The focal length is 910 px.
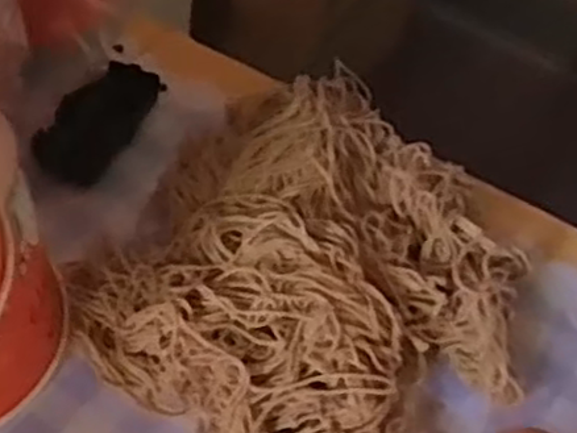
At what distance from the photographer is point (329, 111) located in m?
0.58

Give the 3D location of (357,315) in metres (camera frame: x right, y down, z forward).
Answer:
(0.035, 0.051, 0.485)

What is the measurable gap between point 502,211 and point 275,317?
229 mm

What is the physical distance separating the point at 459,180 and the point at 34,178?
0.28m

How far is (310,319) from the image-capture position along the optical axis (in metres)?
0.48

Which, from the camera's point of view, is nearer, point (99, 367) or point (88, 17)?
point (99, 367)

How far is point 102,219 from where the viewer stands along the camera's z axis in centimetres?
59.0

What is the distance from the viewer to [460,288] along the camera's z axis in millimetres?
533

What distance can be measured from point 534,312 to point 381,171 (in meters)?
0.12

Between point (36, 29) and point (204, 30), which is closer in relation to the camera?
point (36, 29)

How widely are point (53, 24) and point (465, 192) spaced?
0.971 feet

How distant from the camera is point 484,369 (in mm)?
525

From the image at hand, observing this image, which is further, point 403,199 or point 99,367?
point 403,199

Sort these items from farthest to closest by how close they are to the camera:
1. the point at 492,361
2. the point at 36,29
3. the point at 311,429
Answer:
1. the point at 36,29
2. the point at 492,361
3. the point at 311,429

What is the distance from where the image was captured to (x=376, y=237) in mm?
535

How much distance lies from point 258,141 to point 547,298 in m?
0.20

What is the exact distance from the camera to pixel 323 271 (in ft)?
1.61

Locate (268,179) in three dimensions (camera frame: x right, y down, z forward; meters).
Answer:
(-0.012, -0.022, 0.535)

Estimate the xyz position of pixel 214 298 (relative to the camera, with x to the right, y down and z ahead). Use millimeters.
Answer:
(-39, 43, 481)

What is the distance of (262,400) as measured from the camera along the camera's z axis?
0.47 metres

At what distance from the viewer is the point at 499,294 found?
0.54 m

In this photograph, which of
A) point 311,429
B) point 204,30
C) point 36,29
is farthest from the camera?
point 204,30

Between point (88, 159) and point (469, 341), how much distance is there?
0.27 meters
